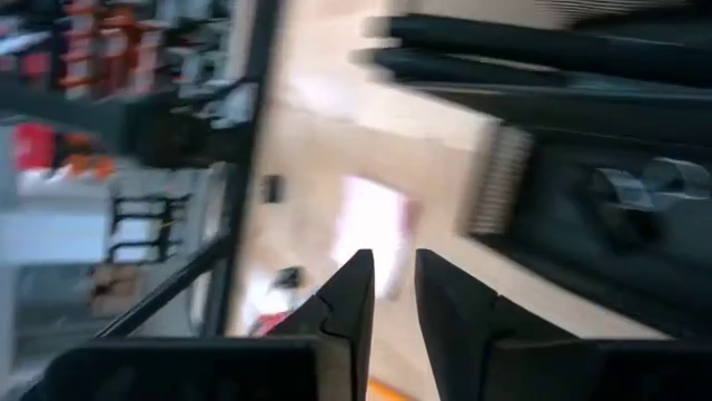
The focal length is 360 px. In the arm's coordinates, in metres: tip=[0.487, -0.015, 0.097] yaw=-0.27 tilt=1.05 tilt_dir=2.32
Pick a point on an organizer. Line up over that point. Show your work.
Organizer: pixel (602, 212)
Going straight down, the gripper lands at: (557, 257)
Offset right in the image ≈ 0.019 m
Offset up in the image ≈ 0.020 m
Image right, in the arm's axes = (cos(yaw), sin(yaw)) = (cos(-0.27), sin(-0.27)) = (0.964, -0.267)
Image up, in the arm's axes = (-sin(yaw), cos(yaw)) = (0.267, 0.964)
Move = offset right × image right + offset up × image up = 0.019 × (0.964, -0.267) + 0.020 × (0.267, 0.964) = (0.024, 0.014) m
Goal = tip + move = (0.487, -0.015) + (0.024, 0.014) = (0.511, -0.001) m
Distance to move = √(0.024² + 0.014²) = 0.028 m
Already lined up (within 0.02 m)? 0.028 ≥ 0.02, so no
